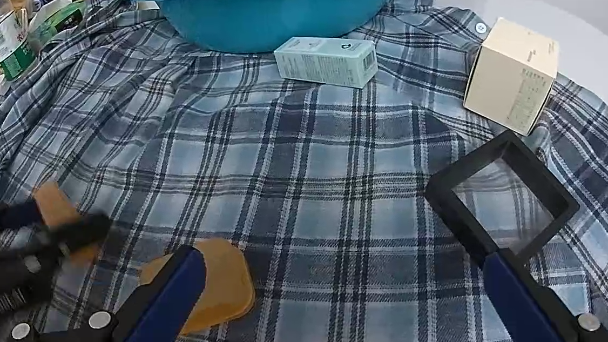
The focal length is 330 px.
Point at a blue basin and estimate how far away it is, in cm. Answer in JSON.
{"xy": [279, 8], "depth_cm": 24.6}
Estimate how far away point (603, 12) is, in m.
1.193
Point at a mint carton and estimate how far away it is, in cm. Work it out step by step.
Location: (325, 61)
Edge pixels: (324, 84), (327, 38)
Span in the image = sqrt((327 - 324)^2 + (84 - 38)^2) = 46 px
Real span: about 3.6 cm
Depth = focal length * real span / span in the image = 330 * 3.6 / 46 = 25.8 cm
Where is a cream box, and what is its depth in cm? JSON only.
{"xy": [512, 75], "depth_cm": 19.6}
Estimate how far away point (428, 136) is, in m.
0.217
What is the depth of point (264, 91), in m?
0.263
